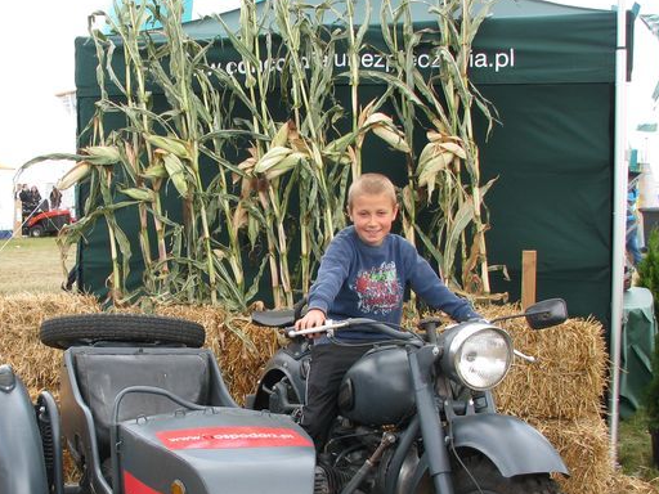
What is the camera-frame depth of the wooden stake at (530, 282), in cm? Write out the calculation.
Edge pixels: (529, 250), (528, 307)
Physical size parallel to the image plane ≈ 29.5 cm
Size in pixels = √((529 − 528)² + (307 − 250)²) = 57 px
Focal length ≈ 970 px
Depth = focal length × physical size / size in pixels = 970 × 29.5 / 57 = 502.0 cm
